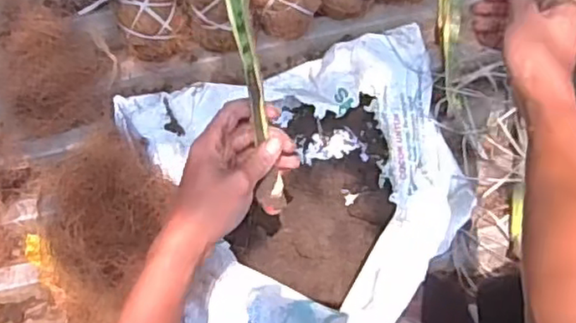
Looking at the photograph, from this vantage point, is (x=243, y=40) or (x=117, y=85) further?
(x=117, y=85)

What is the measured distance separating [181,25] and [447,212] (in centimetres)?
40.5

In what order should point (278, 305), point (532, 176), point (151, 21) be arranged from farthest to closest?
point (151, 21) → point (278, 305) → point (532, 176)

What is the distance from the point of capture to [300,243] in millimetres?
737

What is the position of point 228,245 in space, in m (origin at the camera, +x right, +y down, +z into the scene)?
(-0.069, 0.097, 0.729)

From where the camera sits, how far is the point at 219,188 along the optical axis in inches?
19.94

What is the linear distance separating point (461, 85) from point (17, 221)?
57.9cm

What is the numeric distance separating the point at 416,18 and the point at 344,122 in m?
0.177

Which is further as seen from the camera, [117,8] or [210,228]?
[117,8]

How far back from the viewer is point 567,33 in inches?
21.22

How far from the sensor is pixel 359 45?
785 mm

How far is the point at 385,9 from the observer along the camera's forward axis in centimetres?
85.0

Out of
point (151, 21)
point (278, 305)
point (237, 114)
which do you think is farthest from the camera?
point (151, 21)

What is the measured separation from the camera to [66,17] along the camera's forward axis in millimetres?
836

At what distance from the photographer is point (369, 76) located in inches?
30.35

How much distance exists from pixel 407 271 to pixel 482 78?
269 mm

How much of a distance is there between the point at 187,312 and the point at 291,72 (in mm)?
332

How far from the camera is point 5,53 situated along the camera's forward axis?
0.802 meters

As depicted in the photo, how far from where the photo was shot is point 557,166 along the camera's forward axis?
0.472 metres

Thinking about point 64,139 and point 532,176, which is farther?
point 64,139

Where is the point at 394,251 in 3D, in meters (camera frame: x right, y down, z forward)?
(0.118, 0.100, 0.705)

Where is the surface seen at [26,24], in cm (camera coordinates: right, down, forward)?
(-32.8, -17.1, 80.3)

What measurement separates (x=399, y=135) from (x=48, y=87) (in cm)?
42.6
